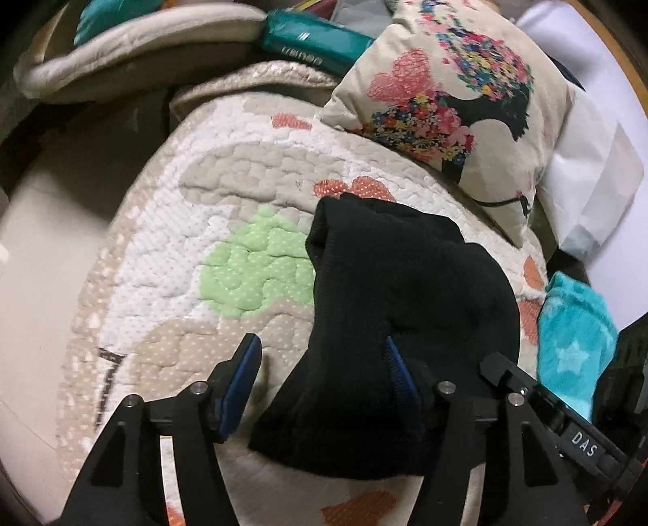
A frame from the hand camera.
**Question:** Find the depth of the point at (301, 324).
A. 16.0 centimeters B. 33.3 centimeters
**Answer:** A.

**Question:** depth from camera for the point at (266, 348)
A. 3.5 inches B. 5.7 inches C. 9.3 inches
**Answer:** B.

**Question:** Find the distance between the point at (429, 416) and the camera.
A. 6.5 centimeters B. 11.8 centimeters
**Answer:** A.

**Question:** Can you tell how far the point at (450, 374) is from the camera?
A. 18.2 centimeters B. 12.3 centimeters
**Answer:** B.

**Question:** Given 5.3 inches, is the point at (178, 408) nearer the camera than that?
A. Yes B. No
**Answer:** A.

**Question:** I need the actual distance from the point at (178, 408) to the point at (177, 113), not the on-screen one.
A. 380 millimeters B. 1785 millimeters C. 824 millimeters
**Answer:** A.

